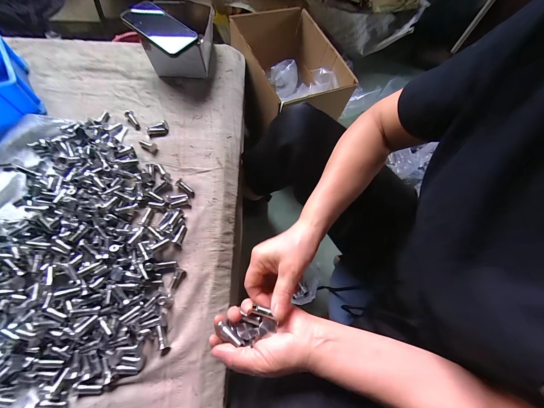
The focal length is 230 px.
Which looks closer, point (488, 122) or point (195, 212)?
point (488, 122)

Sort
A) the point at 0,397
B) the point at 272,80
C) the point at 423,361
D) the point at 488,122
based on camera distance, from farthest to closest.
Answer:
1. the point at 272,80
2. the point at 0,397
3. the point at 423,361
4. the point at 488,122

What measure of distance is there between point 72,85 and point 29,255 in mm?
408

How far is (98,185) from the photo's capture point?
0.428m

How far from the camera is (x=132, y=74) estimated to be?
569 millimetres

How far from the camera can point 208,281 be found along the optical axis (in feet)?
1.285

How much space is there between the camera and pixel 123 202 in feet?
1.413

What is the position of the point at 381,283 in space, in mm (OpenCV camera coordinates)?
(189, 139, 405)

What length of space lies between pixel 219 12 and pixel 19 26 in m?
0.862

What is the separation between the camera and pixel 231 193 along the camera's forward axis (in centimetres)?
48.0

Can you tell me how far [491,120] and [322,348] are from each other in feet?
0.868

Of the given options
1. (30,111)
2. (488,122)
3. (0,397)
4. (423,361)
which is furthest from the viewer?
(30,111)

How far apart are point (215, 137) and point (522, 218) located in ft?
1.572

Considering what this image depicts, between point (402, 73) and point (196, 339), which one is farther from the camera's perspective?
point (402, 73)

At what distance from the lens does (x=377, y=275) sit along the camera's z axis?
41.5cm

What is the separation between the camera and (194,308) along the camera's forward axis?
0.378 metres

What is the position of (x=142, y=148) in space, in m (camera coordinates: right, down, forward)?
(-0.270, -0.115, 0.484)

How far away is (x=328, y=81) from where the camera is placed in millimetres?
671

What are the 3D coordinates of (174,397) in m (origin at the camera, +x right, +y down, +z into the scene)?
(-0.141, 0.280, 0.338)

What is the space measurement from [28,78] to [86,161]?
1.121 feet

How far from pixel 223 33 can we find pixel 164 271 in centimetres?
110.8

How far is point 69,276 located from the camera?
1.187 ft
